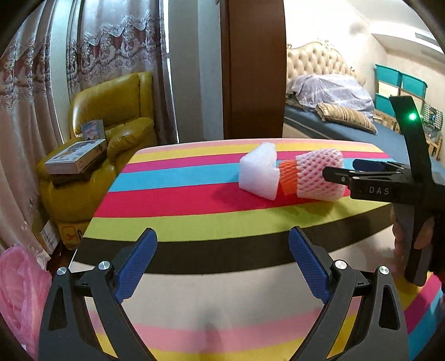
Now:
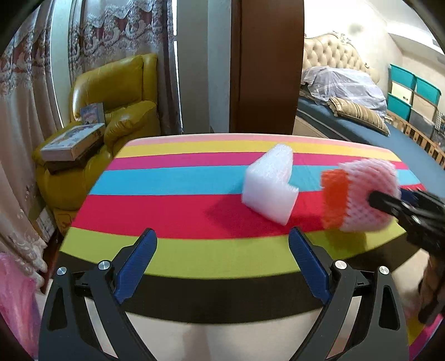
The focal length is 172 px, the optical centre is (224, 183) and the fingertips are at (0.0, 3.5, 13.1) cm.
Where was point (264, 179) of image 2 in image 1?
[255, 165]
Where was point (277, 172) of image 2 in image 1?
[265, 159]
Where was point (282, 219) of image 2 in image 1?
[271, 195]
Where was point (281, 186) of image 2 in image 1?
[269, 169]
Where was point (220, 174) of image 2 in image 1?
[219, 169]
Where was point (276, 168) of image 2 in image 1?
[264, 156]
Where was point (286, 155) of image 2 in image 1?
[271, 148]
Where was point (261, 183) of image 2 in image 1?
[253, 168]
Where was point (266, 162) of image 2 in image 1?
[256, 152]
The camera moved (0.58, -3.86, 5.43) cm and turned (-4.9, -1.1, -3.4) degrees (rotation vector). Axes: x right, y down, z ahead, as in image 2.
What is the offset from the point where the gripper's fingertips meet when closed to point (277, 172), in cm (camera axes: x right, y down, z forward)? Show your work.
Match in image 1: (265, 159)
Lens distortion: small
With the camera's turn undone = (265, 159) rotated by (4.9, 1.1, 3.4) degrees = (271, 146)
Shift in y = 146 - 172 = -26 px
Pixels from centre = 146 - 183 = -37 px
Depth = (focal length * move down - pixels from centre * move ahead) / shift = (172 * (-3.86) - (-37) * 5.43) / (-26) = (-663.92 - (-200.91)) / (-26) = -463.01 / (-26) = 17.8 cm
Right of the camera ~ 5.7 cm
Down from the camera ~ -1.1 cm
Offset = (right, down, depth) - fingertips = (5.7, -1.1, 17.8) - (0.0, 3.5, 13.1) = (5.7, -4.6, 4.7) cm
If I closed now, would that point be between the fingertips? no
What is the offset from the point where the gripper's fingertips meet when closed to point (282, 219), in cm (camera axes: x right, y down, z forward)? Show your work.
Match in image 1: (271, 195)
Lens distortion: small
With the camera's turn undone = (271, 195) rotated by (4.9, 1.1, 3.4) degrees = (274, 183)
Shift in y = 183 - 219 = -36 px
Pixels from centre = 183 - 183 = 0 px
Depth = (focal length * move down - pixels from centre * move ahead) / shift = (172 * (-3.86) - 0 * 5.43) / (-36) = (-663.92 - 0) / (-36) = -663.92 / (-36) = 18.4 cm
Right of the camera ~ 6.6 cm
Down from the camera ~ 4.1 cm
Offset = (right, down, depth) - fingertips = (6.6, 4.1, 18.4) - (0.0, 3.5, 13.1) = (6.6, 0.6, 5.3) cm
If I closed now, would that point be between the fingertips? no
